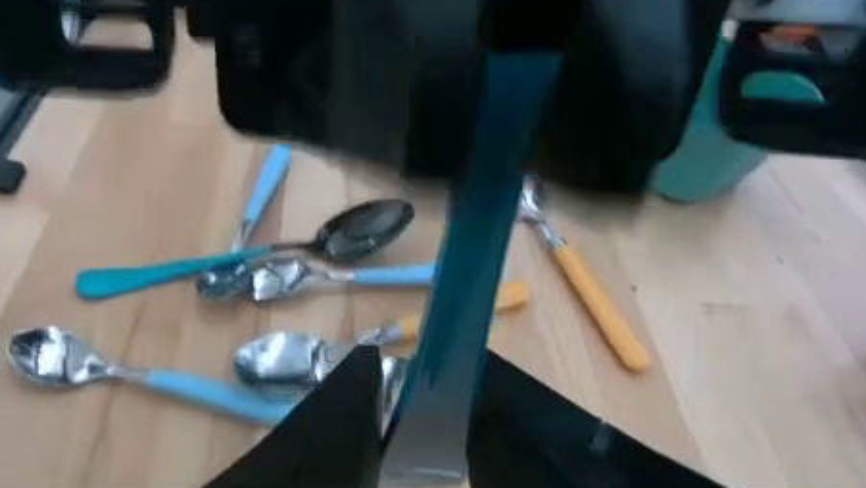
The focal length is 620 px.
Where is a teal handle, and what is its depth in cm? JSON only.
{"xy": [98, 281], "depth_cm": 34.4}
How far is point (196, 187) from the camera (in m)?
0.412
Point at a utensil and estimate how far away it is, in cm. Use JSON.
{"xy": [56, 362], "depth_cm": 29.8}
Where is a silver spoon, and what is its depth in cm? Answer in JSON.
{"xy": [356, 233], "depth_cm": 38.0}
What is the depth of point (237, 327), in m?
0.340
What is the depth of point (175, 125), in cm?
45.5
